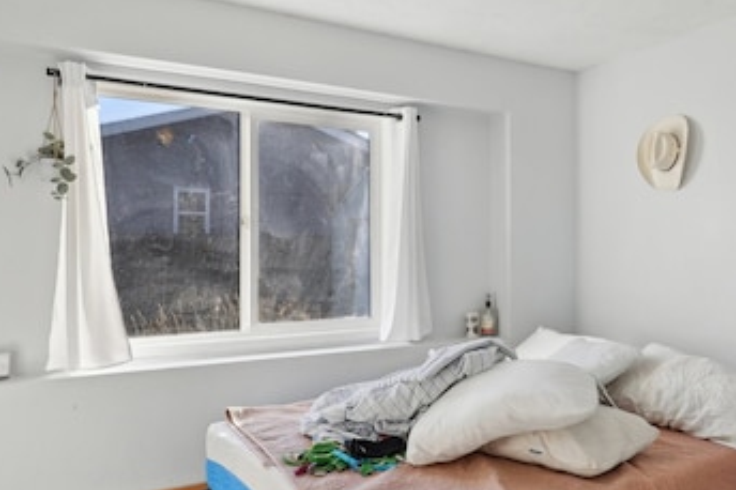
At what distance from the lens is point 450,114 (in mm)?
4045

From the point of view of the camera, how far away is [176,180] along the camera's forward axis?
11.5 ft

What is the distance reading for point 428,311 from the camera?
385 centimetres

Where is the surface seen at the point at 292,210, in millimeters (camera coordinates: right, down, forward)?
(-404, -191, 3757)

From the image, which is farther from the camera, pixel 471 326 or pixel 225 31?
pixel 471 326

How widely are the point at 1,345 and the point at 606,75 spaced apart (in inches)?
139

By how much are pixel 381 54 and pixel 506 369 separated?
206cm

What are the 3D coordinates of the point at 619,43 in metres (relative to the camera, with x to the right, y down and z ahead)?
(1.47, -1.18, 3.53)

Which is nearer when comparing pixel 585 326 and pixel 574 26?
pixel 574 26

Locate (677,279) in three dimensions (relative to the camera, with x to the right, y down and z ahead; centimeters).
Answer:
(176, 19, 334)

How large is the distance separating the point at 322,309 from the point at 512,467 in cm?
196

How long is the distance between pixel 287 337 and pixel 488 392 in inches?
70.4

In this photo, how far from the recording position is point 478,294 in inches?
161

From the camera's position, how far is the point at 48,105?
10.4 feet

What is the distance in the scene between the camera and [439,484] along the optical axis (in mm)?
1942

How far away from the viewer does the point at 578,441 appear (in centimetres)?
197

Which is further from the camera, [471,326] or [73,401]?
[471,326]

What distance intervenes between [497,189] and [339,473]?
250 cm

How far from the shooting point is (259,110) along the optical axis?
366 cm

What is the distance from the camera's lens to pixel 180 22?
3.22 m

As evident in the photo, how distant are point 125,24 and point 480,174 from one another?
7.02ft
